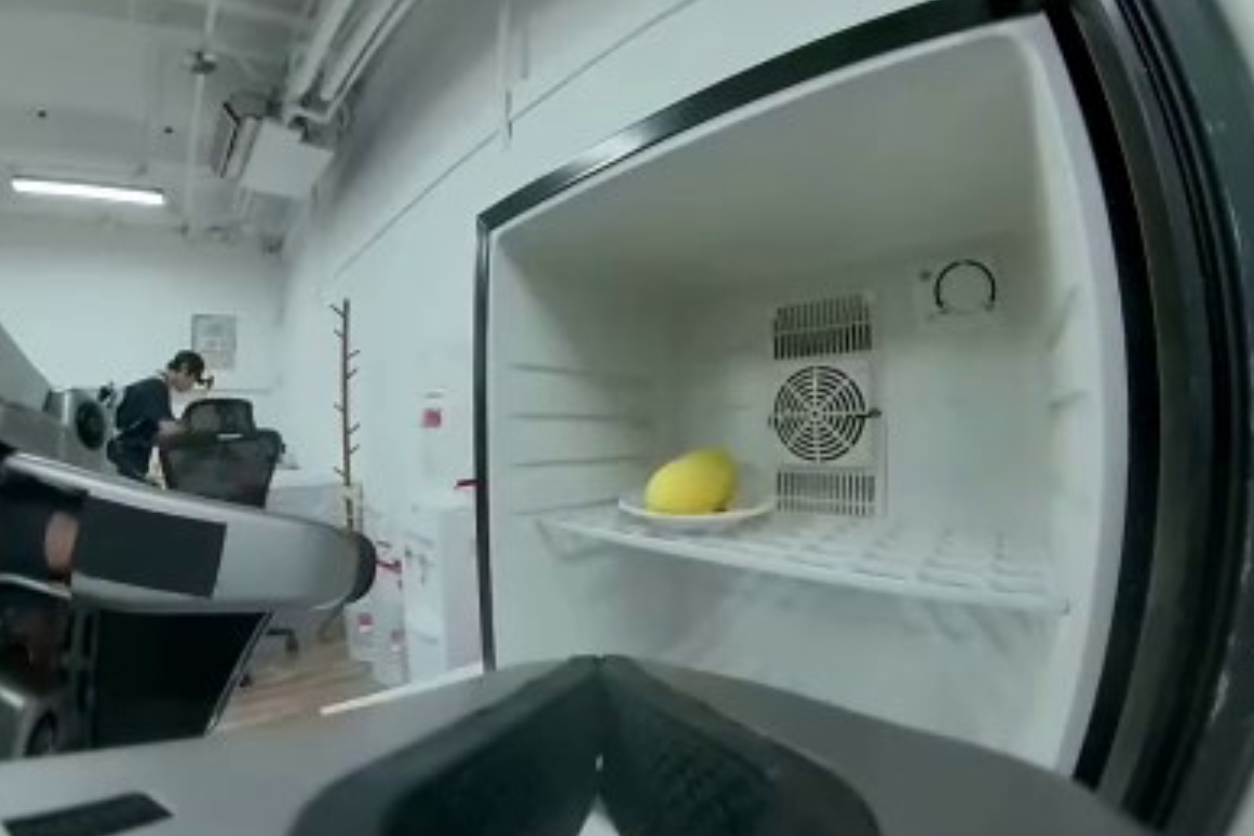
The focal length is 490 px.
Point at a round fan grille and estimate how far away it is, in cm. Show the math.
Pixel: (821, 416)
Edges: (784, 447), (853, 379)
Size in pixels = sqrt((853 - 784)**2 + (447 - 379)**2) = 97 px
Actual size ~ 8.4 cm
Distance = focal length * actual size / size in pixels = 490 * 8.4 / 97 = 42.4 cm
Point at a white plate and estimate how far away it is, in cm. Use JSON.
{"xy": [698, 513], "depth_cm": 33.9}
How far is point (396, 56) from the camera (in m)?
2.315
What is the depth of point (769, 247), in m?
0.374
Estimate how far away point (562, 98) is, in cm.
137.2
